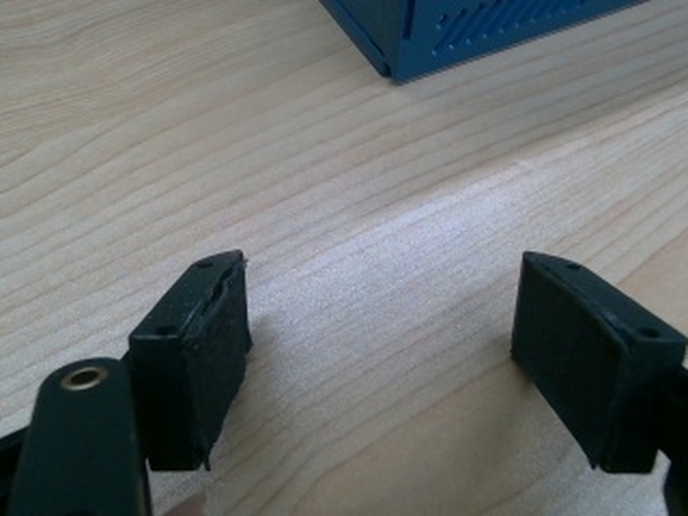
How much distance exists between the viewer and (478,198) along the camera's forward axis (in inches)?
5.02

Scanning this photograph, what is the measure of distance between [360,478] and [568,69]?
0.466ft

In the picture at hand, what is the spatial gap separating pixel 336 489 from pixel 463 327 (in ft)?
0.15

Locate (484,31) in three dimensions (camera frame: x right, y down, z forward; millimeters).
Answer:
(45, -72, 148)

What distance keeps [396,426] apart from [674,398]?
50 millimetres

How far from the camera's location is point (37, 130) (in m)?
0.14

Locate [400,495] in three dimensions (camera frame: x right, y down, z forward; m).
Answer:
(0.011, 0.047, 0.091)

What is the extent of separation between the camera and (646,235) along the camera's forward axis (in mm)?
122

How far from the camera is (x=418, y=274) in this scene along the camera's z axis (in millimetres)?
116

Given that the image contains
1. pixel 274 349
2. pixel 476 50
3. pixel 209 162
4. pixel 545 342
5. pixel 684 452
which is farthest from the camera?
pixel 476 50

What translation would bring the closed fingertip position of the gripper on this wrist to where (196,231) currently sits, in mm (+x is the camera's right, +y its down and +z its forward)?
(-46, -15, 8)

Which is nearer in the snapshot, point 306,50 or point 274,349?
point 274,349

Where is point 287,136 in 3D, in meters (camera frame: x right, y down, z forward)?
(-0.017, -0.036, 0.138)

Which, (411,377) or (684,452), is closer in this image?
(684,452)

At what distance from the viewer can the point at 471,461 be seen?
0.310 ft

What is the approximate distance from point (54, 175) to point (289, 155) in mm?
67

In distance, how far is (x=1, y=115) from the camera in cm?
14.3

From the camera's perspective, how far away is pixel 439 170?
0.434 ft

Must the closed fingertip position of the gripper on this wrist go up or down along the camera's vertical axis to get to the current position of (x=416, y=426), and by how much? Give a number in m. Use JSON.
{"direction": "down", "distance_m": 0.028}

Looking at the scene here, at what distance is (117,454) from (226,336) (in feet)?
0.10

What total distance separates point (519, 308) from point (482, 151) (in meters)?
0.06

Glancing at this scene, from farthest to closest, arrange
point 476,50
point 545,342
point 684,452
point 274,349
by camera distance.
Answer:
point 476,50, point 274,349, point 545,342, point 684,452

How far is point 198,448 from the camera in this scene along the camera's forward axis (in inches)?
2.69

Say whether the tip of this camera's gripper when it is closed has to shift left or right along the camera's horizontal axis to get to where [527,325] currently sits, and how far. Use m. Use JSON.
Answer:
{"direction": "right", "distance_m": 0.028}

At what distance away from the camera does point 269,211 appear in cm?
12.5

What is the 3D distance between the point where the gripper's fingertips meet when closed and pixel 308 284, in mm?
16

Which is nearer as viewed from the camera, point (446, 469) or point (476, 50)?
point (446, 469)
